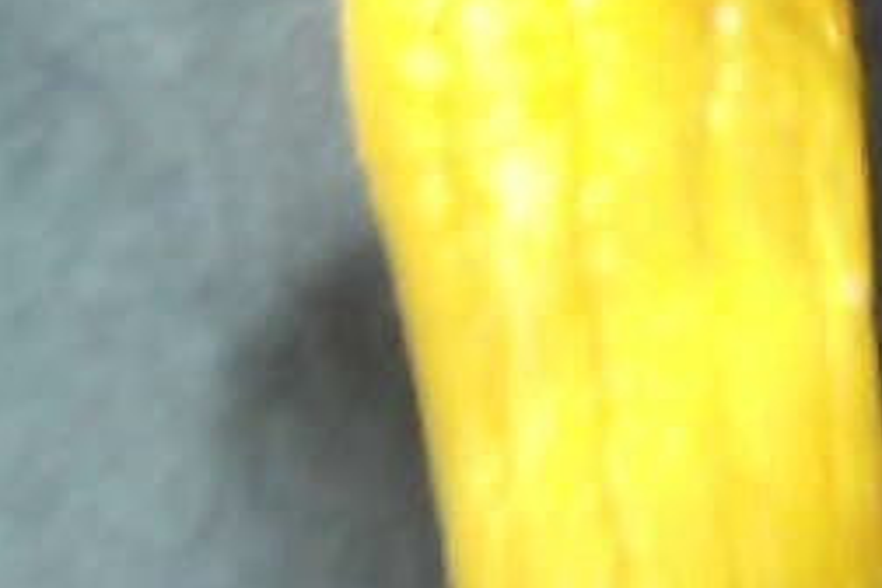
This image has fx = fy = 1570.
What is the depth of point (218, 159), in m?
0.160
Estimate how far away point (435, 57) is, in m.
0.117
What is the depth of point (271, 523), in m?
0.165
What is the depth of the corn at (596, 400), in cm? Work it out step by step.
Actual size ≈ 3.6 cm
Opposite edges: (422, 424), (876, 362)
Size in pixels = sqrt((876 - 422)^2 + (424 - 362)^2) = 458 px
Depth = focal length * actual size / size in pixels = 1570 * 3.6 / 458 = 12.3 cm
